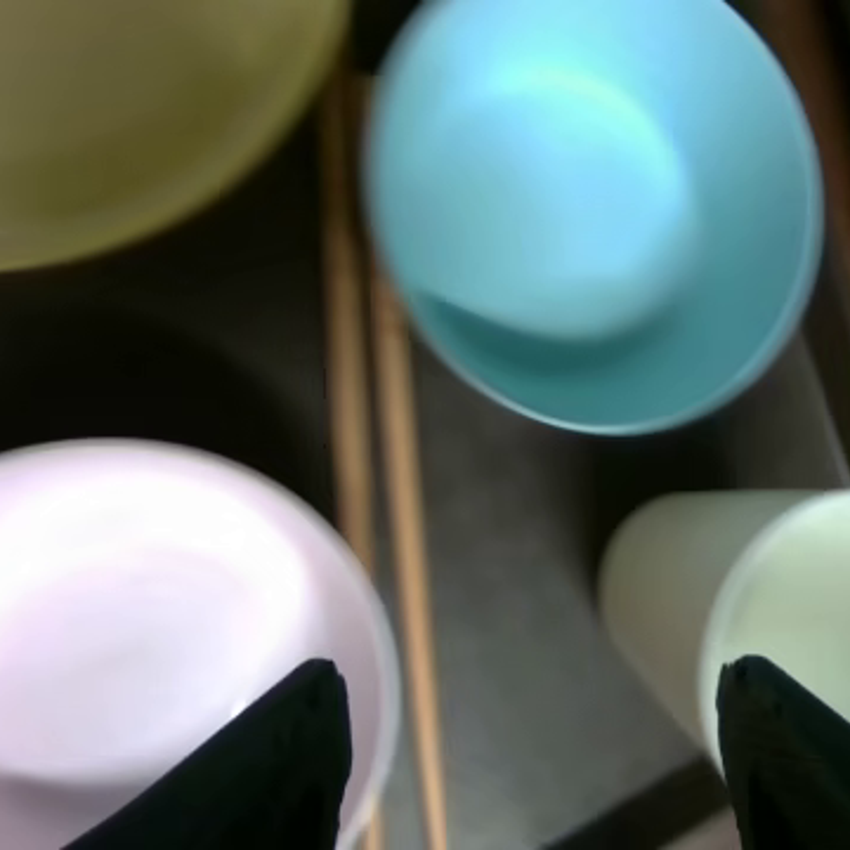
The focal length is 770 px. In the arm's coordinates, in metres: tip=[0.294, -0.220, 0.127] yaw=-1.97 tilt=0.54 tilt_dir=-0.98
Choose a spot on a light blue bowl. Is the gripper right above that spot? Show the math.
Light blue bowl: at (593, 180)
Spot straight below the gripper: (377, 537)
Error right in the image ≈ 0.064 m
Error up in the image ≈ 0.108 m
Image right, in the arm's axes = (cos(yaw), sin(yaw)) = (cos(-1.97), sin(-1.97)) = (-0.389, -0.921)
Image up, in the arm's axes = (-sin(yaw), cos(yaw)) = (0.921, -0.389)
Move = error right × image right + error up × image up = 0.064 × (-0.389, -0.921) + 0.108 × (0.921, -0.389) = (0.075, -0.101) m
Target = tip + move = (0.294, -0.220) + (0.075, -0.101) = (0.369, -0.321) m
Distance to move = √(0.075² + (-0.101)²) = 0.126 m
Lined up (within 0.02 m)? 0.126 ≥ 0.02, so no
